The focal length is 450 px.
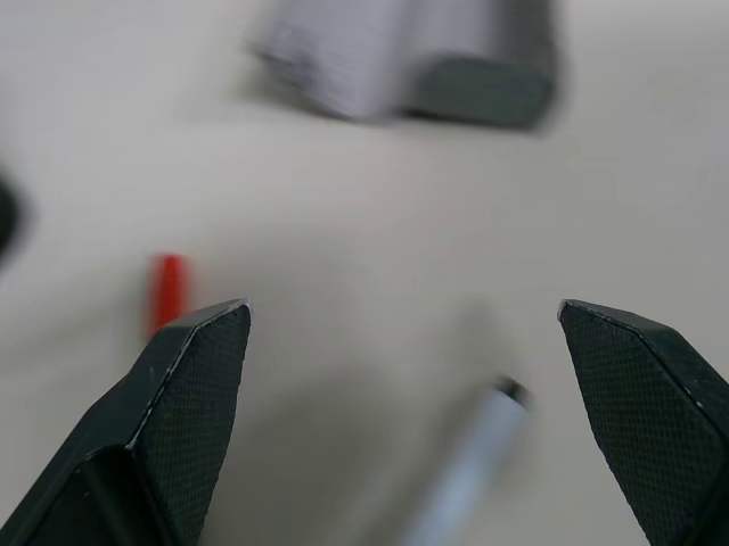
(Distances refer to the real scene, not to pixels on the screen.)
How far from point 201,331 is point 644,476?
0.250 ft

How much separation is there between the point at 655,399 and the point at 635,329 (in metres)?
0.012

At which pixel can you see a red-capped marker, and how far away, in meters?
(168, 289), 0.149 meters

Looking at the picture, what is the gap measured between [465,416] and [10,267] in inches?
6.79

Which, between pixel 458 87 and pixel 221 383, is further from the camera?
pixel 458 87

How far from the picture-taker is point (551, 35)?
175 millimetres

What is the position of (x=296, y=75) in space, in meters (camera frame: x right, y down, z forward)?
(-0.028, -0.083, 0.184)

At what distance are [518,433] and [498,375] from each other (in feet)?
0.055

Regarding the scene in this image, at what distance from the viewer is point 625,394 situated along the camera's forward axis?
77 mm

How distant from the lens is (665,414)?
66 mm

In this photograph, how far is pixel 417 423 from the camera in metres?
0.125

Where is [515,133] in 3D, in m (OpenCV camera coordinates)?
(0.063, -0.060, 0.188)

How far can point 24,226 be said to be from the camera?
0.180 metres

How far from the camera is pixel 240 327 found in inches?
3.82

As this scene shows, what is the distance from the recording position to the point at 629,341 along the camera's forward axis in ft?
0.248

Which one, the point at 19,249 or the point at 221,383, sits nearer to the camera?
the point at 221,383

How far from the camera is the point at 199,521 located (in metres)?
0.070
